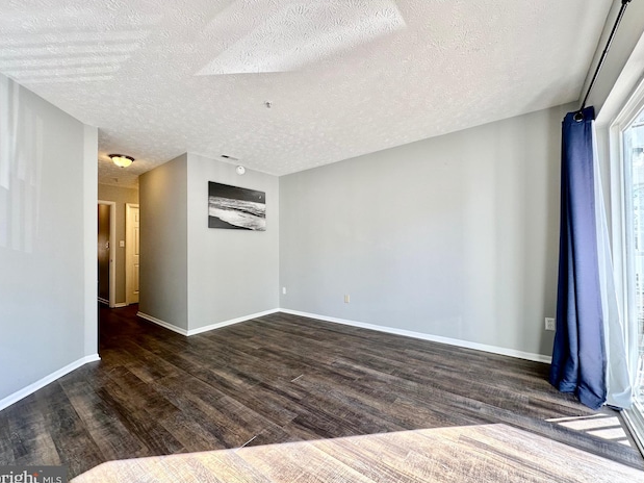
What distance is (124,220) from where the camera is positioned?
5487mm

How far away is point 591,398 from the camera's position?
77.3 inches

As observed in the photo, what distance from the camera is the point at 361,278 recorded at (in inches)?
156

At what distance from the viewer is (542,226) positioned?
106 inches

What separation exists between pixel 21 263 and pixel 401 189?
12.8 feet

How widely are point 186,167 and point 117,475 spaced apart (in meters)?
3.28

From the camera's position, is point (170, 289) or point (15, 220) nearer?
point (15, 220)

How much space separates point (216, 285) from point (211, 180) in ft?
5.14

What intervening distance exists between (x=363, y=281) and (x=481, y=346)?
5.30 feet

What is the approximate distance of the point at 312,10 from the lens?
1.49 meters

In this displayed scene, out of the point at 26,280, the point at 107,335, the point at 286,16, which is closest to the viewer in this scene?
the point at 286,16

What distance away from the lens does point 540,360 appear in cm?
269

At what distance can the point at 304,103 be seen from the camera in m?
2.47

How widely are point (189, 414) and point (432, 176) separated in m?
3.44

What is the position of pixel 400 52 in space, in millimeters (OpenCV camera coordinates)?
(533, -1297, 1829)

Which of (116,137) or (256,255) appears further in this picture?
(256,255)

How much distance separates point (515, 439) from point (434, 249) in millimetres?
2045

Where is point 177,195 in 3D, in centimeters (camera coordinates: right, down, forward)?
(-207, -66, 375)

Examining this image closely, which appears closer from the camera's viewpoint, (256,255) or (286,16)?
(286,16)

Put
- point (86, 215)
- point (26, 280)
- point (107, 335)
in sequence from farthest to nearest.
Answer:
point (107, 335) → point (86, 215) → point (26, 280)

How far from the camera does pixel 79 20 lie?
1.51 m

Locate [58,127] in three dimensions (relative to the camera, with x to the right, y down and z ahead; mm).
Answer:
(-2471, -1069, 2447)

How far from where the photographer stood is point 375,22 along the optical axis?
5.19ft
